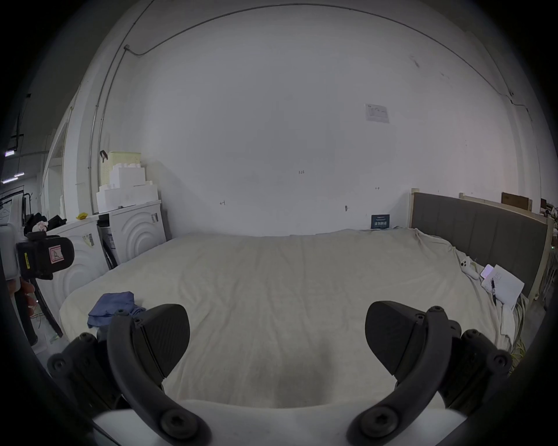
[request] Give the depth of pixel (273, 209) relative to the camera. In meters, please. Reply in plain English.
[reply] 1.254 m or so.
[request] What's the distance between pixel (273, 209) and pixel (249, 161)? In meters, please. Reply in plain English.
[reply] They're about 0.406 m apart.
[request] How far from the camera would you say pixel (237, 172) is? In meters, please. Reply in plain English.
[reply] Looks like 1.219 m.
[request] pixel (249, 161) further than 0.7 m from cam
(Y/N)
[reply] Y
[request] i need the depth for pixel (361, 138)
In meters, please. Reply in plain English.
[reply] Somewhere near 1.073 m.
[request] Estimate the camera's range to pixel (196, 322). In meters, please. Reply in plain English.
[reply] Estimated at 0.391 m.
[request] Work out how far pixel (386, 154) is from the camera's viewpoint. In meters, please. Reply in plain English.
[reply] Estimated at 1.072 m.
